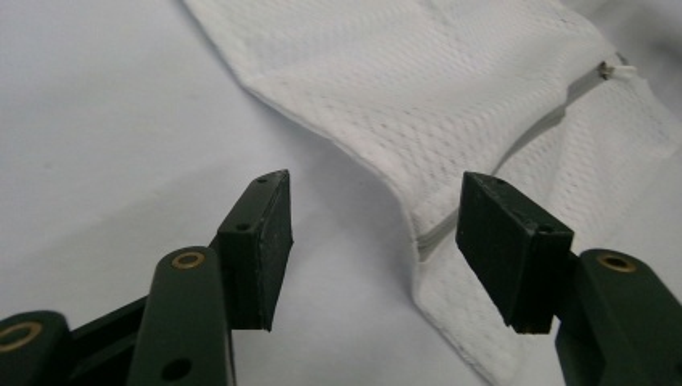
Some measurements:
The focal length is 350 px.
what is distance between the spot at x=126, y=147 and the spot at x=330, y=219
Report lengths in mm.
About 84 millimetres.

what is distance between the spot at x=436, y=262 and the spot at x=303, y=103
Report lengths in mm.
About 94 millimetres.

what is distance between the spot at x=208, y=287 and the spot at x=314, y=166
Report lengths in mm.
About 99 millimetres.

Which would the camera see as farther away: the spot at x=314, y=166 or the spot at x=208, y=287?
The spot at x=314, y=166.

